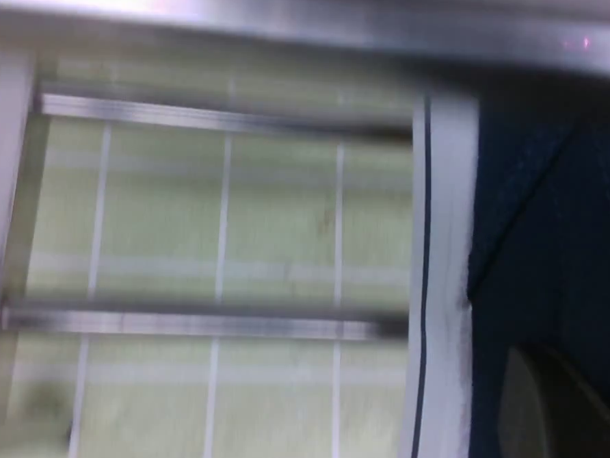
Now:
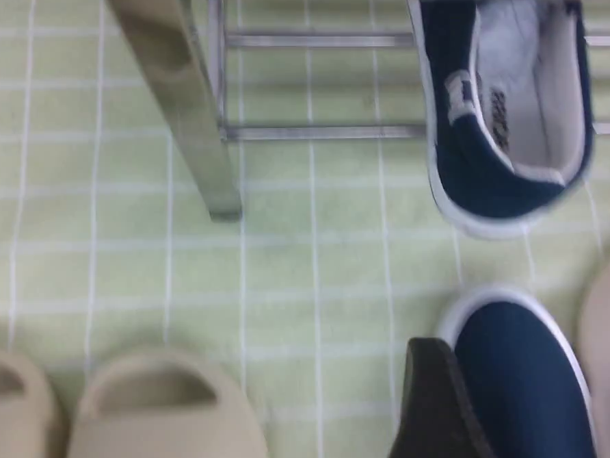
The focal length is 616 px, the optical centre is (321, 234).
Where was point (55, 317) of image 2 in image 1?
out of view
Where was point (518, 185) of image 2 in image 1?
out of view
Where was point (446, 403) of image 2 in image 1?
on the gripper
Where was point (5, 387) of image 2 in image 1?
out of view
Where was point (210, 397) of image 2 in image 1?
out of view
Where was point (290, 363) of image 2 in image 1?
out of view
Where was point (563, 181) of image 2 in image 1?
out of view
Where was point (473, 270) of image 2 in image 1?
out of view
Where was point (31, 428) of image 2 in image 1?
out of view
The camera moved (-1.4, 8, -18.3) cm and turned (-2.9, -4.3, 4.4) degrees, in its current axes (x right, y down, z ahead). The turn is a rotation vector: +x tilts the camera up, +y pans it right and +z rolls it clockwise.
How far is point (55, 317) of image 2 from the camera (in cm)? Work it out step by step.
Same point in image 1: out of view, so can't triangulate
Estimated depth ≈ 39.5 cm
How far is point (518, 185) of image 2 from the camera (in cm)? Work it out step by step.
Same point in image 1: out of view, so can't triangulate
Estimated depth ≈ 28.5 cm
